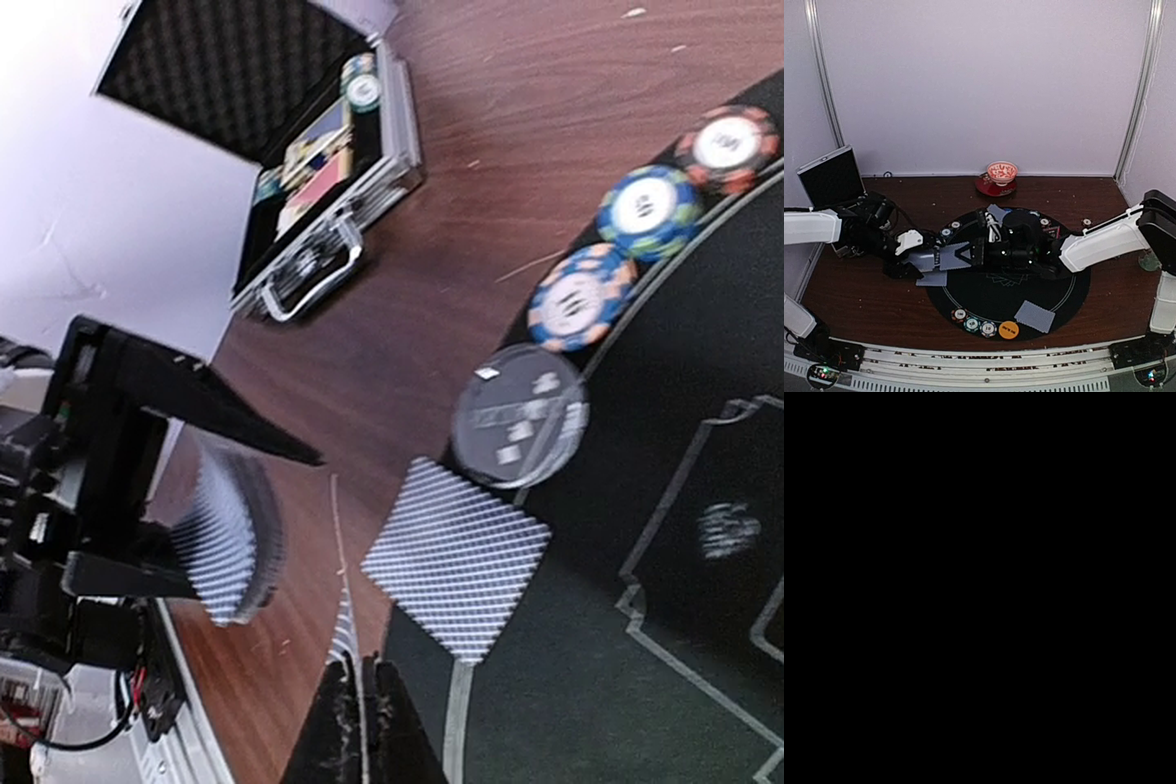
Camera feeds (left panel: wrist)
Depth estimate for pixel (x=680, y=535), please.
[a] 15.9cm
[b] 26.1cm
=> [a] 15.9cm
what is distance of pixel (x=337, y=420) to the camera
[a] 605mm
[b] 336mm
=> [b] 336mm
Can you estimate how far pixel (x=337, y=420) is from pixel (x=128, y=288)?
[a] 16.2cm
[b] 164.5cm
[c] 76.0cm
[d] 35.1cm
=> [d] 35.1cm
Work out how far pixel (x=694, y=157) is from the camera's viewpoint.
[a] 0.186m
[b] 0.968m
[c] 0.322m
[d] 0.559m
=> [a] 0.186m
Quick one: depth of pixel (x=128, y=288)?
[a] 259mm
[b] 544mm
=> [b] 544mm
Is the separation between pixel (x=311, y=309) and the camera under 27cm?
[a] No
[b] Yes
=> [a] No
